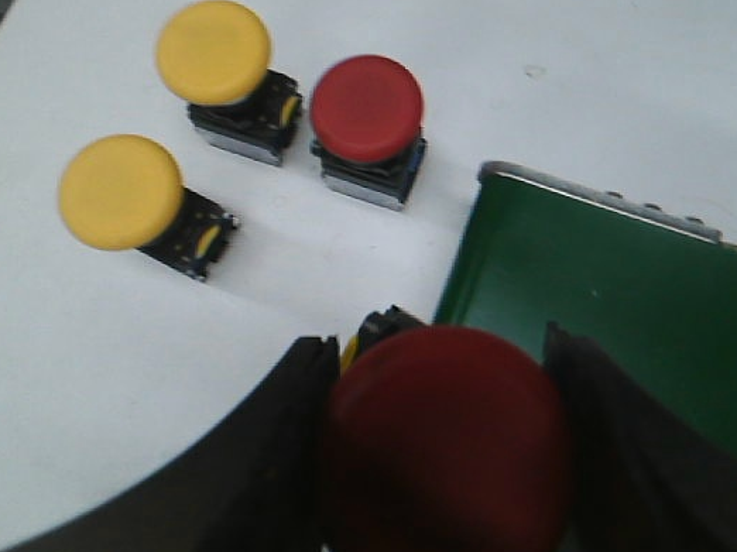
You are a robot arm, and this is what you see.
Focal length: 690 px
<question>What's the yellow button at (213,54)'s width?</question>
<answer>3.8cm</answer>
<question>What is the true 3D distance from the white table at (578,44) to the red button at (446,453)?</question>
<answer>25.6cm</answer>
